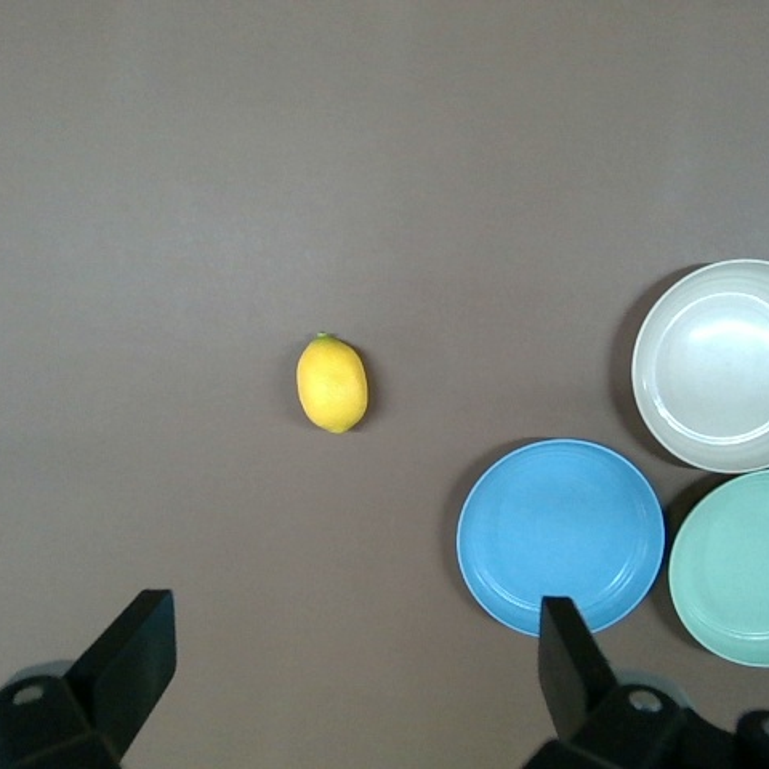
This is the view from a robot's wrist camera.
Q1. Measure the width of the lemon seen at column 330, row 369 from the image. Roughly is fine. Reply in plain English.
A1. About 6 centimetres.

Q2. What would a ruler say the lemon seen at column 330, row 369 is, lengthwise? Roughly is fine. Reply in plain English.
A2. Around 9 centimetres long.

